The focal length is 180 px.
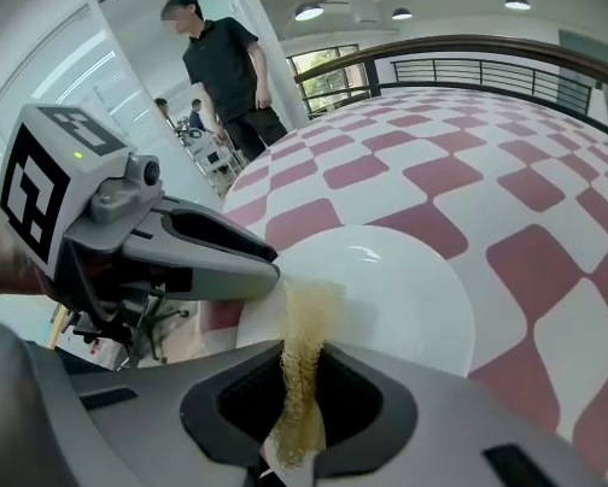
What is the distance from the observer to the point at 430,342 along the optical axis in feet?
0.267

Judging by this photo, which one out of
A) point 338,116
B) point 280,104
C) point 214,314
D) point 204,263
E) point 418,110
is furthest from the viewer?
point 280,104

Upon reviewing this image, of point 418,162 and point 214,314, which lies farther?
point 418,162

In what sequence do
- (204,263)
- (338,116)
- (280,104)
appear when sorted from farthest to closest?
(280,104), (338,116), (204,263)

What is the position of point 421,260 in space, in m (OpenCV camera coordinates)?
(0.080, 0.012, 0.111)

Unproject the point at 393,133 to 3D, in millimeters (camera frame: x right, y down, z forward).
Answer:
(164, -203, 283)

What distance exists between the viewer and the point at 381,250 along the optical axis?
0.130 metres

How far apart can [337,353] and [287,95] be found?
70.72 inches

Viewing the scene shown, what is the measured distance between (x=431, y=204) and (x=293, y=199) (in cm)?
16.4

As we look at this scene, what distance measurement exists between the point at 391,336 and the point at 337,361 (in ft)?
0.131

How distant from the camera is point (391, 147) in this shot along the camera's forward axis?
0.814 feet

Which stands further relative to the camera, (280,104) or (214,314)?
(280,104)

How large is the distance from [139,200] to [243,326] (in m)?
0.119

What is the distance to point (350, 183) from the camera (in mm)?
217

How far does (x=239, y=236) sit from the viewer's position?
0.149m

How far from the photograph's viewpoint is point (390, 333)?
0.095 m

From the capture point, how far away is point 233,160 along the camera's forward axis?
7.807 ft

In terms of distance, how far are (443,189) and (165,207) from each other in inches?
10.02

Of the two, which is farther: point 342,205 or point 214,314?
point 342,205

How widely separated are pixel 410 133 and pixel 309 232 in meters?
0.271

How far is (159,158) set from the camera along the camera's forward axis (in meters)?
1.051

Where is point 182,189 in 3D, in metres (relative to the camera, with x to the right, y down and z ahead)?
(-0.956, -0.427, 1.250)

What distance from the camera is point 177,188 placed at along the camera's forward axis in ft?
4.016
